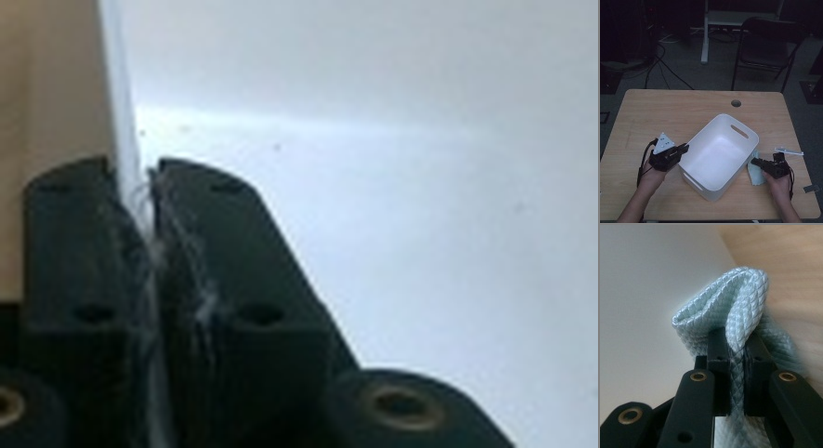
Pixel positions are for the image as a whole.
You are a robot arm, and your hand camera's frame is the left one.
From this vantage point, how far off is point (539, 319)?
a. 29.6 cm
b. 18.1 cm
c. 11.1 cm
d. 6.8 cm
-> a
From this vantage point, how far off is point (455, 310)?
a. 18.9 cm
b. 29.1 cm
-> b
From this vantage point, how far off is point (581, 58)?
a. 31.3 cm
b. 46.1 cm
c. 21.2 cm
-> a
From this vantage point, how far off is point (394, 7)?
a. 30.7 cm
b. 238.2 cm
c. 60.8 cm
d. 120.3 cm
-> a
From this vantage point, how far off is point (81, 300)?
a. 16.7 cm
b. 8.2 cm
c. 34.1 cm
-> b
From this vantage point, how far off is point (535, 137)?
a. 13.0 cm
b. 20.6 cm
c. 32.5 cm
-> c
